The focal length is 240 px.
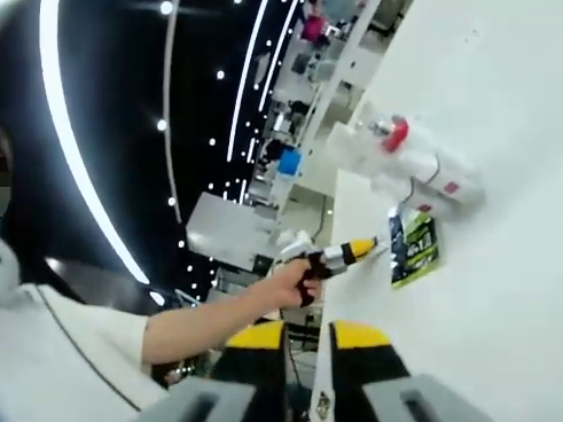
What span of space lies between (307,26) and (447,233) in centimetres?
499.1

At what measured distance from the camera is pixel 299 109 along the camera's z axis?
5857 millimetres

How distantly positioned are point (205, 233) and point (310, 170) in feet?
8.82

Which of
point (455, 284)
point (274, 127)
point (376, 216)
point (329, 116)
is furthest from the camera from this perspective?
point (274, 127)

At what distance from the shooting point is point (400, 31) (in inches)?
24.06

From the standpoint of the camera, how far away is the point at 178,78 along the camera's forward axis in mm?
2816

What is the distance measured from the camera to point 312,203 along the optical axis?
402.8 centimetres

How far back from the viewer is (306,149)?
299.2 centimetres

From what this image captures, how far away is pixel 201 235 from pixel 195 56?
128.05 inches

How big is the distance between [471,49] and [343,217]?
57.3cm

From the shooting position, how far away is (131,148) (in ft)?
8.10

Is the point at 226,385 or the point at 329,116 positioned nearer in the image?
the point at 226,385

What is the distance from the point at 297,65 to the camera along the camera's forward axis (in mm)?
4922

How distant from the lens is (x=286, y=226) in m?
3.86

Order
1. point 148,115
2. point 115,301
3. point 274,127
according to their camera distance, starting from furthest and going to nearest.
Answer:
point 274,127, point 148,115, point 115,301

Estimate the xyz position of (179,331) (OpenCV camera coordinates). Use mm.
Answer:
(-185, 209, 356)

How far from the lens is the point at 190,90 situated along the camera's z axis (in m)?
3.27

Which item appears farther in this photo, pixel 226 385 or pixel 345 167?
pixel 345 167

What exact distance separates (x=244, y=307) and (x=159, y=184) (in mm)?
3636

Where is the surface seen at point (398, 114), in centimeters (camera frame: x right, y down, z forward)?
(28.2, -24.3, 50.8)

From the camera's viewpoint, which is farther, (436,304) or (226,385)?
(436,304)

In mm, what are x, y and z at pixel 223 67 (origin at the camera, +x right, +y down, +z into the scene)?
(-1144, -2634, 3765)

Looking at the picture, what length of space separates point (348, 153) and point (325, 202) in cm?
384.4
